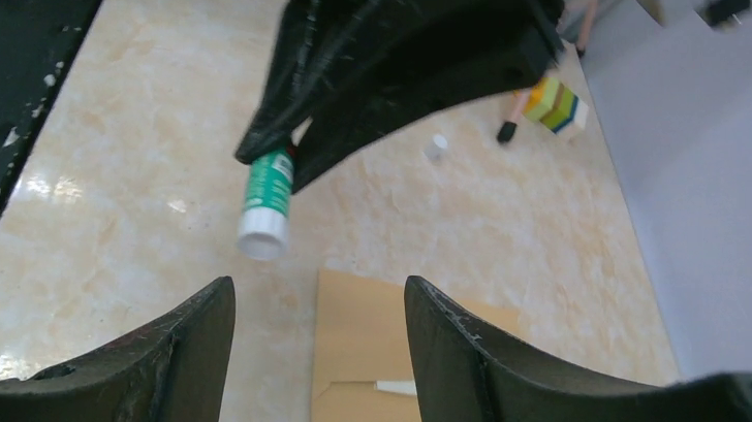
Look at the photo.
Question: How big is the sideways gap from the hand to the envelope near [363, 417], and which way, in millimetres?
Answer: right: 28 mm

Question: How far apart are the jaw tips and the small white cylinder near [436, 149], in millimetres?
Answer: 382 mm

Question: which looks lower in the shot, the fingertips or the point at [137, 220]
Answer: the fingertips

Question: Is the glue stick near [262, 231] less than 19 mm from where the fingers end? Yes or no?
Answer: no

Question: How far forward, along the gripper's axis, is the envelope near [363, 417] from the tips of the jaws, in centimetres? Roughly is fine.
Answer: 3 cm

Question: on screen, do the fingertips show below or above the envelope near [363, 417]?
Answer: above

